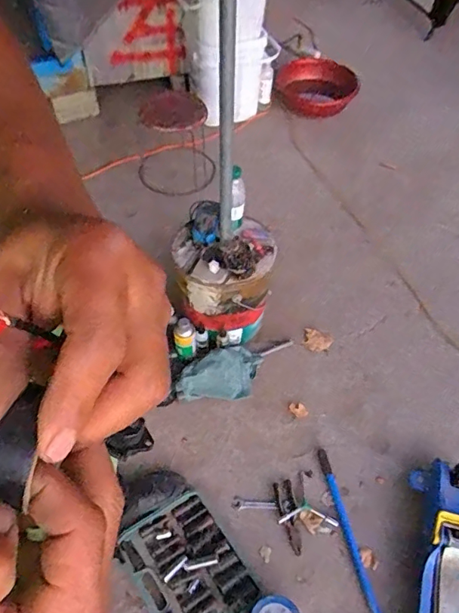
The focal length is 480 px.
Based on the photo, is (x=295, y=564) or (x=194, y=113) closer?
(x=295, y=564)

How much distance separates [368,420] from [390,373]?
190mm

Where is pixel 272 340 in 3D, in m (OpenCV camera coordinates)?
(0.146, 0.119, 1.602)

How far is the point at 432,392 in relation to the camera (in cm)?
145.2

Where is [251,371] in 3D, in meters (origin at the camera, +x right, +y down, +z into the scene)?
(0.067, 0.205, 1.448)

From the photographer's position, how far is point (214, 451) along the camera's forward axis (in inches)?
51.42

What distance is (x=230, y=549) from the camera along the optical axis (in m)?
1.130

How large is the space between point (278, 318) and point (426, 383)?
1.679 ft

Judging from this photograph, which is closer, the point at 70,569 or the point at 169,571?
the point at 70,569

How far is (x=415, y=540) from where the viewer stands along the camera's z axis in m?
1.131

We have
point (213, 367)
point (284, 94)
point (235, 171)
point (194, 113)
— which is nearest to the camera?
point (235, 171)

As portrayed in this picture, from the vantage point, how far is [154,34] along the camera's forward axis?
2073 millimetres

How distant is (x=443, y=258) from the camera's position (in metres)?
1.781

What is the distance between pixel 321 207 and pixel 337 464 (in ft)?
3.235

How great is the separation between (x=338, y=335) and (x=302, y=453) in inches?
17.18

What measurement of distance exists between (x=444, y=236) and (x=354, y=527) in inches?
46.31

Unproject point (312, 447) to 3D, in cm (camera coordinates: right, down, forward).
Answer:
(23.7, 40.5, 132.5)

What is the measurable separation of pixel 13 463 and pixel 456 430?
1436 mm

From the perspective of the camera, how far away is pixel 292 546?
115.7 centimetres

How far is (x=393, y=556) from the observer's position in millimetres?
1134

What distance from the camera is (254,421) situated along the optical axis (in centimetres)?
135.9

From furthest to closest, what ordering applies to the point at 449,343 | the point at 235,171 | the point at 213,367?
the point at 449,343
the point at 213,367
the point at 235,171

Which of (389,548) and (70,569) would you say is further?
(389,548)
